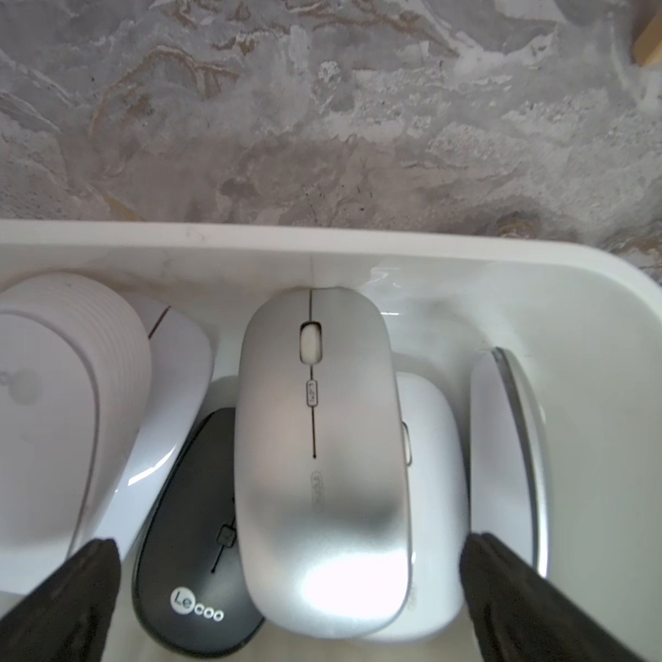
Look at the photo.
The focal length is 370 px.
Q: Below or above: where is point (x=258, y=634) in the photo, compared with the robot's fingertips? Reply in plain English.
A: Point (x=258, y=634) appears below the robot's fingertips in the photo.
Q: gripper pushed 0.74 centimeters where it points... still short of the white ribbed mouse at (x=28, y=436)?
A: Yes.
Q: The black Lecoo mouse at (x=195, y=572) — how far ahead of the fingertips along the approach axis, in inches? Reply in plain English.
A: Along where the gripper points, the separation between its tips and the black Lecoo mouse at (x=195, y=572) is 0.9 inches.
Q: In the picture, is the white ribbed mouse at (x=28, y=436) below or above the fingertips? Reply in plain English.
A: The white ribbed mouse at (x=28, y=436) appears above the fingertips in the picture.
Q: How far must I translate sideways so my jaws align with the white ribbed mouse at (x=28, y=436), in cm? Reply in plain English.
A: Seen from the wrist camera, the white ribbed mouse at (x=28, y=436) is offset from the fingertips by 7.2 centimeters left.
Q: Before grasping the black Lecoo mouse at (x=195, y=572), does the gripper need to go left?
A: Yes.
